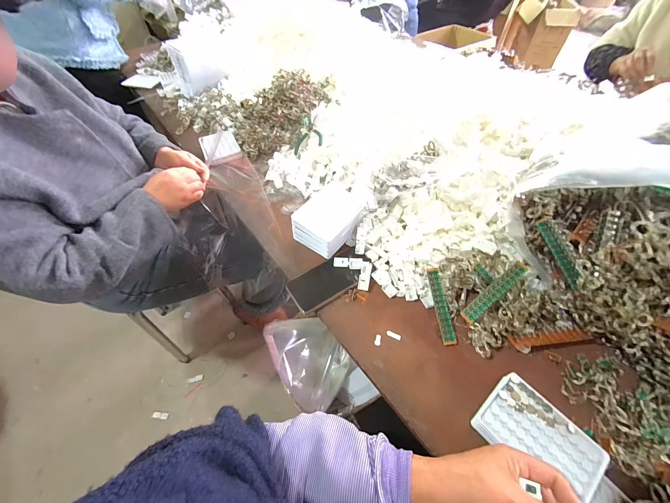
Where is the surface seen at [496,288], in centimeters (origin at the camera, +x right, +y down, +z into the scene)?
(25.8, 5.9, 45.0)

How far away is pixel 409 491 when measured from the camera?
0.921ft

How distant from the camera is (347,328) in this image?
1.595 feet

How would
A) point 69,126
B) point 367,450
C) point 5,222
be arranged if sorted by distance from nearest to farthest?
point 367,450 → point 5,222 → point 69,126

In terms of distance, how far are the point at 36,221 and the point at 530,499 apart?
765 millimetres

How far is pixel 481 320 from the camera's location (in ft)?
1.485

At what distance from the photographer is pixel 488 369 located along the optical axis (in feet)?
1.475

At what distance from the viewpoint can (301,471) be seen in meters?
0.304

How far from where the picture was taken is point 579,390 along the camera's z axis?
16.48 inches

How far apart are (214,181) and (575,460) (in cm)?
79.2

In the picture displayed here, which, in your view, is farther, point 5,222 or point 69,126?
point 69,126

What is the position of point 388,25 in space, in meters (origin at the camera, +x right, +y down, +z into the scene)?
(0.241, -1.022, 1.277)

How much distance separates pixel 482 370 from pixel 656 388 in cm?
23.3

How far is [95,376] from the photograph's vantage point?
3.651ft

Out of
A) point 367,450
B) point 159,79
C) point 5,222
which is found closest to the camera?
point 367,450

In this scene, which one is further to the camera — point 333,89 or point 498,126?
point 333,89

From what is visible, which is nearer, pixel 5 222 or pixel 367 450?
pixel 367 450

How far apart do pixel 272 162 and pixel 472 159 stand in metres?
0.488

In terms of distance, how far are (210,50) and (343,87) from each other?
0.588 metres

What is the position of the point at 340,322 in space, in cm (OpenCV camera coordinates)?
(0.9, 12.5, 49.4)

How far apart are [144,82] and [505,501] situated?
5.023 ft

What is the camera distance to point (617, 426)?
0.383 metres

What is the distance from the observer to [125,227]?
21.10 inches
